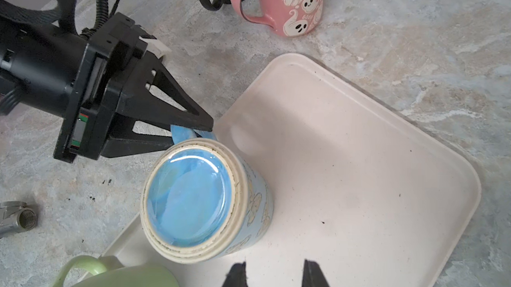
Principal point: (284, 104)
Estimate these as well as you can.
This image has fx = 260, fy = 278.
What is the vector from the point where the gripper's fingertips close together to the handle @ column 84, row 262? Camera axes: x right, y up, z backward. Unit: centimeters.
-18.9, -7.5, -17.1
